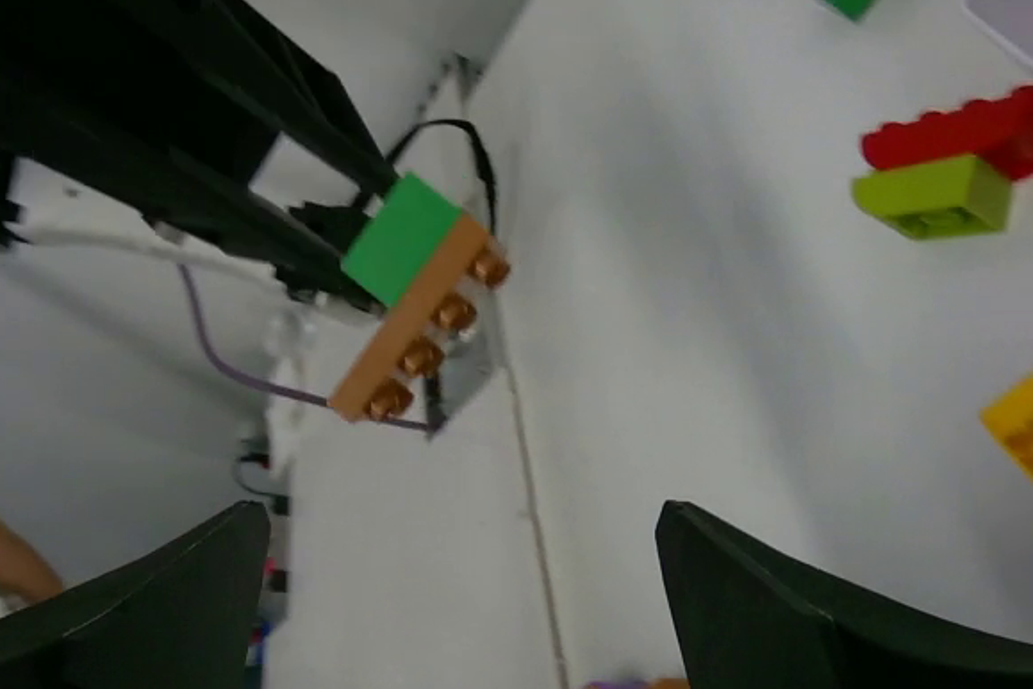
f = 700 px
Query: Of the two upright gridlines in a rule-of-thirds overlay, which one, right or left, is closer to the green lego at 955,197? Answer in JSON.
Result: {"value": "right"}
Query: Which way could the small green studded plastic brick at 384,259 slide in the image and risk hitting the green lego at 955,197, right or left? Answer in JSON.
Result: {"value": "right"}
